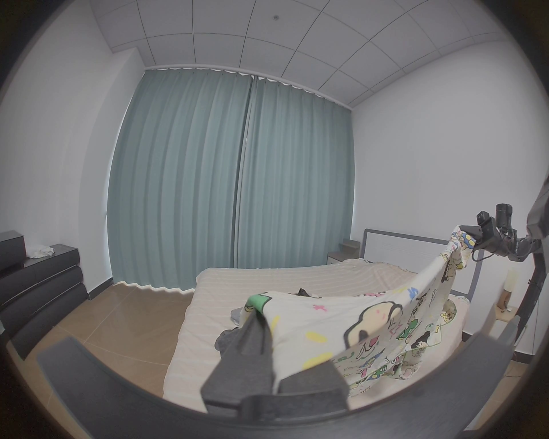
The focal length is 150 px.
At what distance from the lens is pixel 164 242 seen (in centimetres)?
140.1

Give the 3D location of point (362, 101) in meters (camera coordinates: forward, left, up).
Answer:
(1.809, -1.468, 1.961)

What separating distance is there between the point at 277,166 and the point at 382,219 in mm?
1504

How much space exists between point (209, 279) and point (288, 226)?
1.081m

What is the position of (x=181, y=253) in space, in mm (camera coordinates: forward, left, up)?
(1457, 1018, -379)

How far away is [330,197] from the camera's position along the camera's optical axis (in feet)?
6.587

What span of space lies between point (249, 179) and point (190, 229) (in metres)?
0.857

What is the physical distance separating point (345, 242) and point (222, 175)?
78.35 inches

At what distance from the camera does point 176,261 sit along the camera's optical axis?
147.4 cm

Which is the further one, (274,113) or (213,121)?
(274,113)

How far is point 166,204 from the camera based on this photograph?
4.542 ft

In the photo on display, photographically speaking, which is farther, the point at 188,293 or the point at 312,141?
the point at 312,141

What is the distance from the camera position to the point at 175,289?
4.848 feet

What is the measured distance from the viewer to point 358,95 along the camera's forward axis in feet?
5.597

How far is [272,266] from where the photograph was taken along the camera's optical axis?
70.00 inches

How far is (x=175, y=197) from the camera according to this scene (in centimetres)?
142.2

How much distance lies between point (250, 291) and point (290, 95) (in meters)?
2.457

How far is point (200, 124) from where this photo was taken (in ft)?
4.653

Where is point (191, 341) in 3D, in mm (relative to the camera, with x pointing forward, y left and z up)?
(484, 366, -539)

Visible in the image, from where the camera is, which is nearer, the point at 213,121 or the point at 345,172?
the point at 213,121

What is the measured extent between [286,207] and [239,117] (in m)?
1.256
